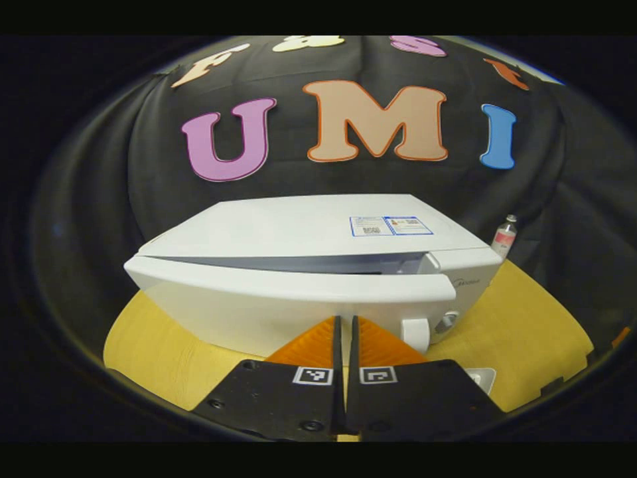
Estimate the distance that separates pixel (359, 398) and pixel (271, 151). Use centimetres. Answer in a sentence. The estimated distance from pixel (271, 151) to pixel (359, 398) is 55.4 centimetres.
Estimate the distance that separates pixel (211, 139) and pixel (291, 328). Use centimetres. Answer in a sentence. The estimated distance from pixel (291, 328) to pixel (211, 139) is 59.2 centimetres.
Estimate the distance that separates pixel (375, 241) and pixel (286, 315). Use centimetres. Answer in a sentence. The estimated distance from pixel (286, 315) to pixel (375, 241) is 11.2 centimetres.
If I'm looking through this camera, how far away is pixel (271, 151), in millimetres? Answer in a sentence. From the viewpoint of this photo, pixel (271, 151) is 488 millimetres away.
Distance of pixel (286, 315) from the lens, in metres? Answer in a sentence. Measured from the camera, pixel (286, 315) is 0.156 metres away.
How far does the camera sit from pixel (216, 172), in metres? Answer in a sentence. From the viewpoint of this photo, pixel (216, 172) is 0.540 metres away.
